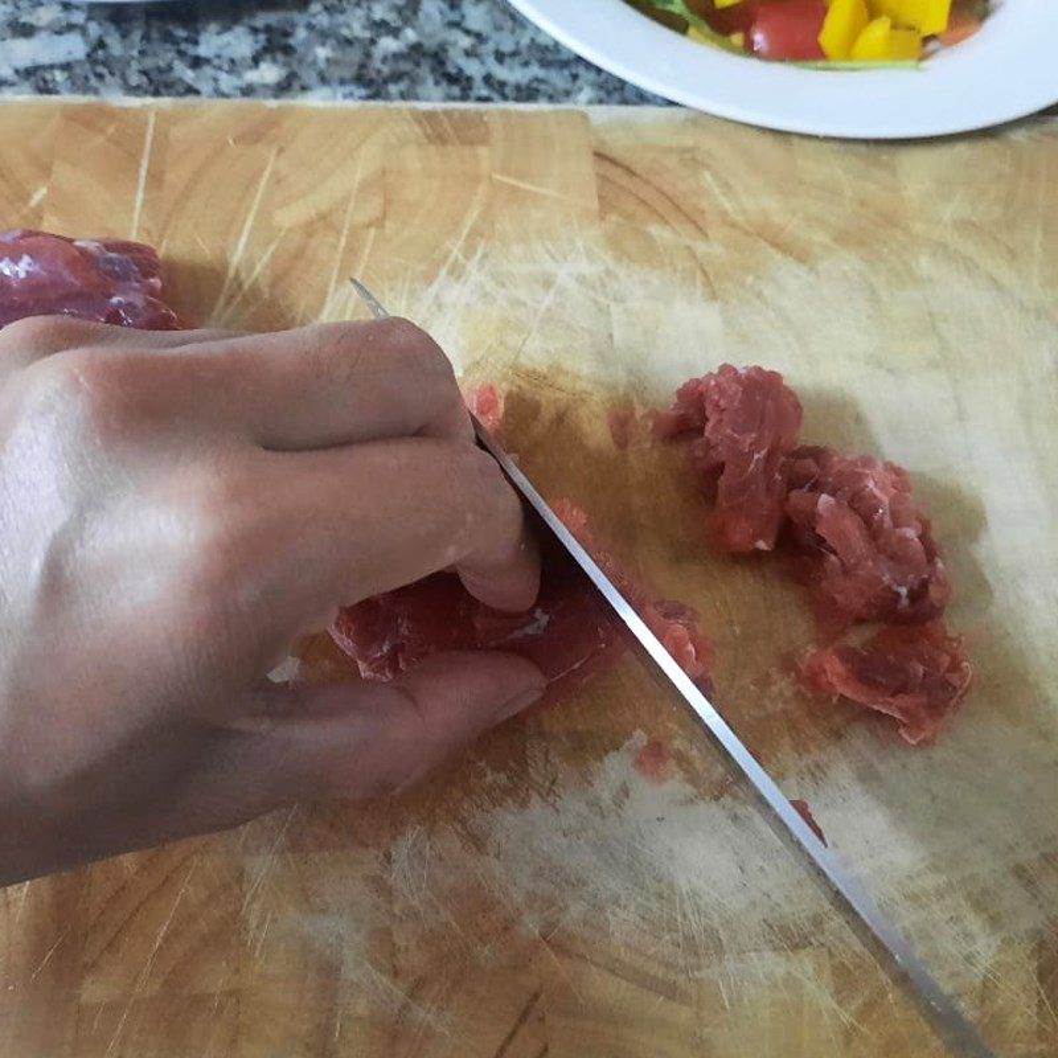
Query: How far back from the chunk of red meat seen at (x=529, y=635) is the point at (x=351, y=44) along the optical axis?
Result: From the viewpoint, the point at (x=351, y=44) is farther than the chunk of red meat seen at (x=529, y=635) by approximately 8.7 cm.
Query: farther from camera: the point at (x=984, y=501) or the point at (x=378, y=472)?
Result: In this photo, of the point at (x=984, y=501) and the point at (x=378, y=472), the more distant one is the point at (x=984, y=501).
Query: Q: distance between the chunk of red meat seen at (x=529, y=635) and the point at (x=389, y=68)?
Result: A string stretched from the chunk of red meat seen at (x=529, y=635) to the point at (x=389, y=68) would measure 17.3 cm.
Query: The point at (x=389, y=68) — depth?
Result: The estimated depth of the point at (x=389, y=68) from the camera is 47.2 cm.
